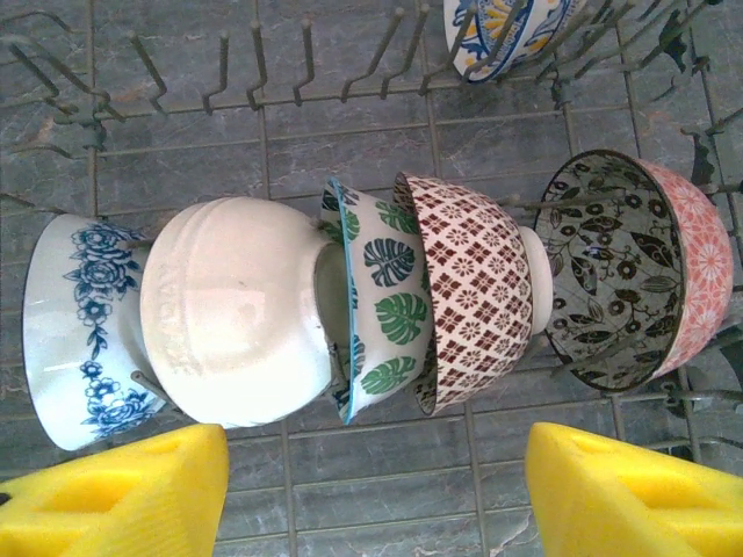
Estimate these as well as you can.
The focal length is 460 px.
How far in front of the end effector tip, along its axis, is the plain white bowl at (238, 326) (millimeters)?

~84mm

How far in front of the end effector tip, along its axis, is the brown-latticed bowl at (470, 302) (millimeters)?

~81mm

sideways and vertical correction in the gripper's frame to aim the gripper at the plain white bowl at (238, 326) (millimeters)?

55mm left, 25mm down

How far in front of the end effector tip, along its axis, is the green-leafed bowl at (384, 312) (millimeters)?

~89mm

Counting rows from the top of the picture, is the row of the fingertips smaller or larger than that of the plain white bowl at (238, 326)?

larger

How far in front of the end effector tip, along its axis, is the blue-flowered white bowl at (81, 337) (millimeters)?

~84mm

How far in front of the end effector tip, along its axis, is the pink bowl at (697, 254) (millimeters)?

~89mm

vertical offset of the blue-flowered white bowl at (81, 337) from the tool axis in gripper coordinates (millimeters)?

30mm down

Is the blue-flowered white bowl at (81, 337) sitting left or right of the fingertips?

left

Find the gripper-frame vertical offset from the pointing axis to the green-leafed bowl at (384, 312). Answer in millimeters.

21mm down

